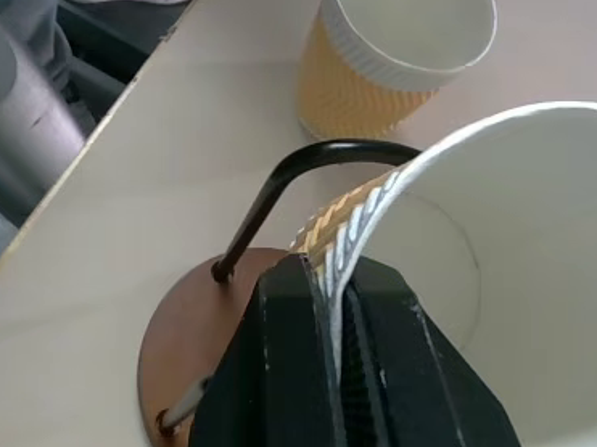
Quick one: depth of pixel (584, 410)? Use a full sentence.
Pixel (584, 410) is at a depth of 12.2 cm.
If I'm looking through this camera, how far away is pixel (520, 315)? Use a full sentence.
The camera depth at pixel (520, 315) is 14.1 cm.
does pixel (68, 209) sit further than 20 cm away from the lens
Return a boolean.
True
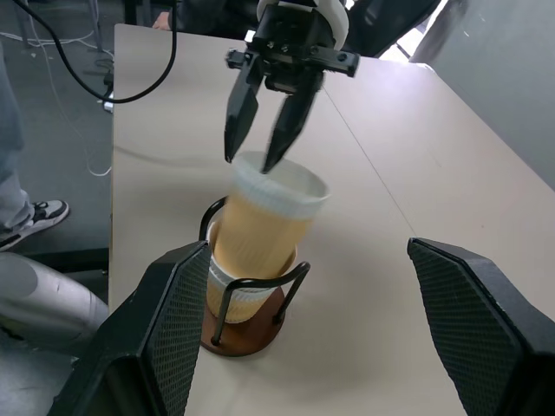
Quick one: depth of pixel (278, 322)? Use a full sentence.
Pixel (278, 322) is at a depth of 33.9 cm.
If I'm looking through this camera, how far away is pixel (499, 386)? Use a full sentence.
The camera depth at pixel (499, 386) is 6.4 cm.
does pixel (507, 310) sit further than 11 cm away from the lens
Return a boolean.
False
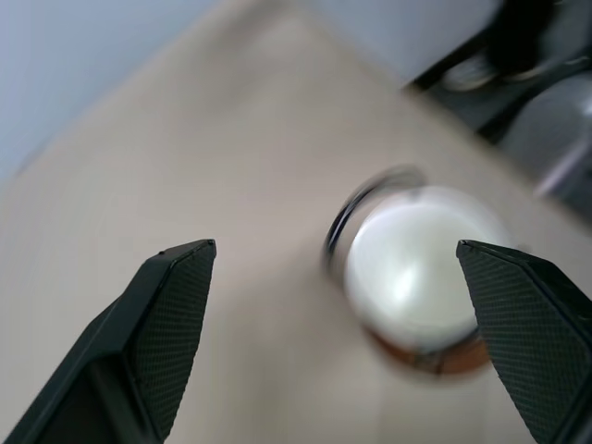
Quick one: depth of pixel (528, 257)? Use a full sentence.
Pixel (528, 257) is at a depth of 8.0 cm.
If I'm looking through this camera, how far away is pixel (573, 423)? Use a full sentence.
The camera depth at pixel (573, 423) is 6.3 cm.
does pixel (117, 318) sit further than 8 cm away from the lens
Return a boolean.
False
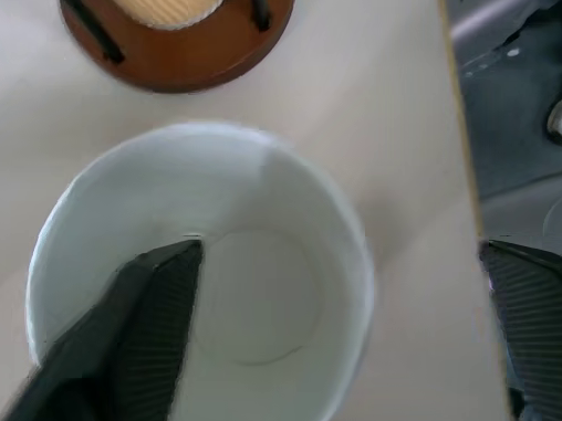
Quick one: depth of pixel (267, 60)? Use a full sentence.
Pixel (267, 60) is at a depth of 19.7 cm.
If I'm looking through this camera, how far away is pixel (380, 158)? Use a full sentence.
The camera depth at pixel (380, 158) is 18.6 cm.
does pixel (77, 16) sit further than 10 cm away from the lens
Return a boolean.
True
